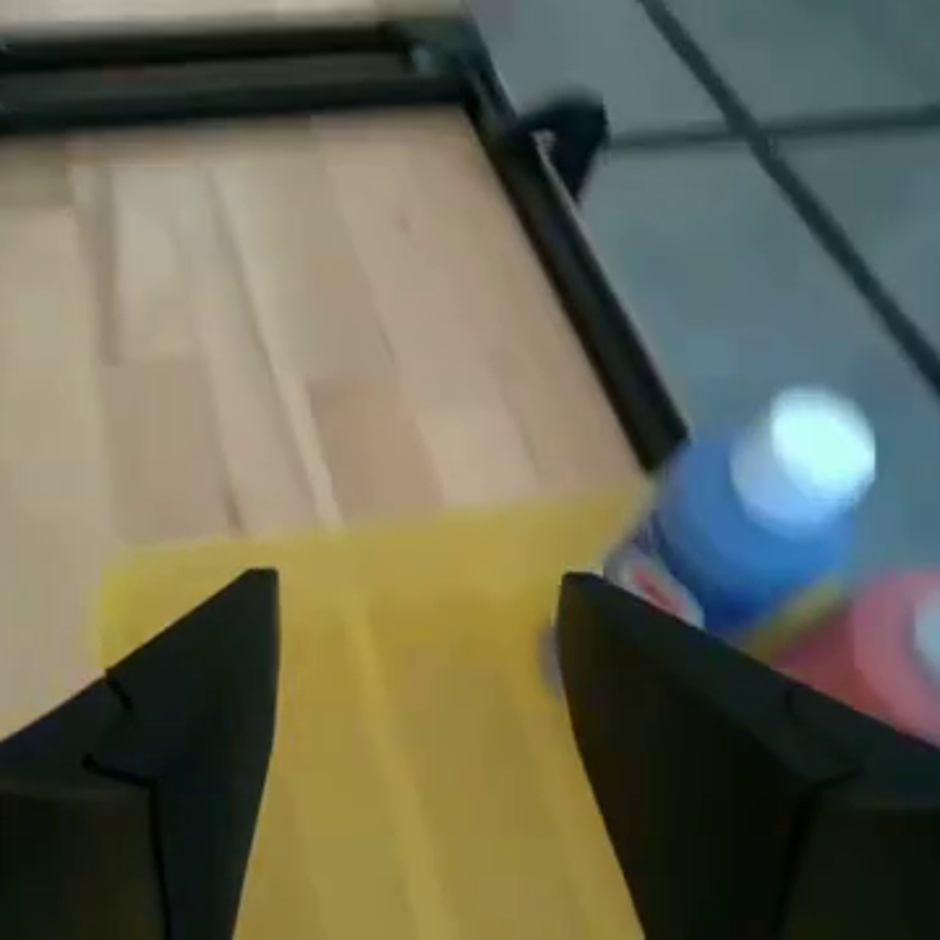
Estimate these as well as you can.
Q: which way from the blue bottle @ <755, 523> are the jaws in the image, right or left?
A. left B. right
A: A
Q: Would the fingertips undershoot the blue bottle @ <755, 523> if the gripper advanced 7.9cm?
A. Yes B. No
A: A
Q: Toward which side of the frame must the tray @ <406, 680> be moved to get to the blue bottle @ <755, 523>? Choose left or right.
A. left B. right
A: B
